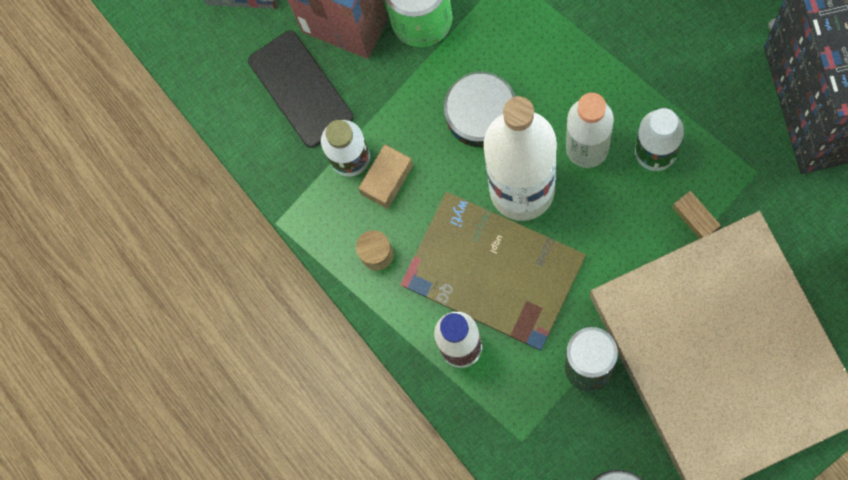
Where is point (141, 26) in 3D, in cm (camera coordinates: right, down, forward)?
(-34.6, -26.2, 180.2)

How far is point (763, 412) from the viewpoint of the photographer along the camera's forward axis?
1.606 metres

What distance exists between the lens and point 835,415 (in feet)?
5.246

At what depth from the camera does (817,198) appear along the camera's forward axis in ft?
5.548

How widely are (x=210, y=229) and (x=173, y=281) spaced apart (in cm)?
10.6

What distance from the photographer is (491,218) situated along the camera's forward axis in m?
1.705

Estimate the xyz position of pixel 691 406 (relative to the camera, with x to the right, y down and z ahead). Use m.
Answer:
(0.294, 0.183, 1.613)

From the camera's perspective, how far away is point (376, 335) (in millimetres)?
1696

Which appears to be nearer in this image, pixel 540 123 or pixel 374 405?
pixel 540 123

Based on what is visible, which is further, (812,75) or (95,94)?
(95,94)

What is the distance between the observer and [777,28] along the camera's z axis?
1.647 metres

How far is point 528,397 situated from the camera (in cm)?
166.7

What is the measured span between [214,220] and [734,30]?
3.397ft

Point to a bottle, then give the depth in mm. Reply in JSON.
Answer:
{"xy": [345, 147], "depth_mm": 1659}

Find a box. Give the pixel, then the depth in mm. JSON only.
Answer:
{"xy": [386, 176], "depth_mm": 1704}

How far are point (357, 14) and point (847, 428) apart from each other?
2.310ft

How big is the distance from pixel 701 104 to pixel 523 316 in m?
0.329

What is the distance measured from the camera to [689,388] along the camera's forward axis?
1618mm

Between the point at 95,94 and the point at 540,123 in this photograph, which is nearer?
the point at 540,123
